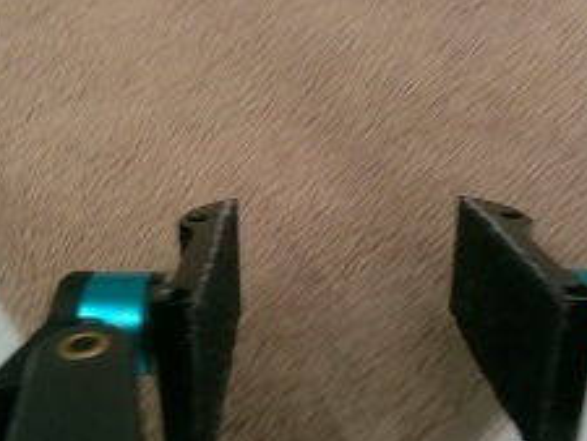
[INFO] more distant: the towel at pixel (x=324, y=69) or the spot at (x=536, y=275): towel at pixel (x=324, y=69)
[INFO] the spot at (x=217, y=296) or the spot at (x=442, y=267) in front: spot at (x=217, y=296)
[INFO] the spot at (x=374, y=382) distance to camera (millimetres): 113
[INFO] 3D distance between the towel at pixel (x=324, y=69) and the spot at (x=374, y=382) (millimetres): 101
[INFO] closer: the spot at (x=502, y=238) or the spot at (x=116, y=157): spot at (x=502, y=238)
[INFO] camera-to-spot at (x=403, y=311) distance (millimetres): 120
